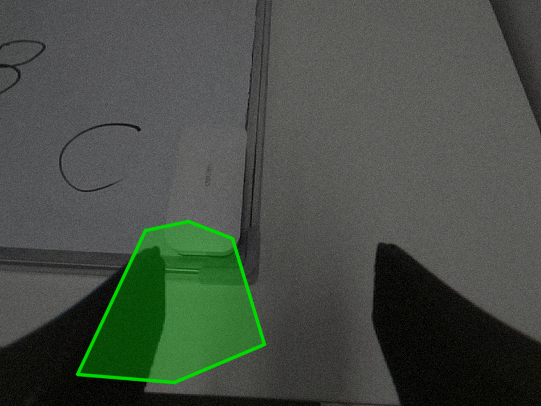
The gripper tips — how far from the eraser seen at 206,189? About 24.2 cm.
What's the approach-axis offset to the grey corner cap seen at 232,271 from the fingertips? About 18.0 cm.
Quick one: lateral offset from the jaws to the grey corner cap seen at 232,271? Left: 2.6 cm.
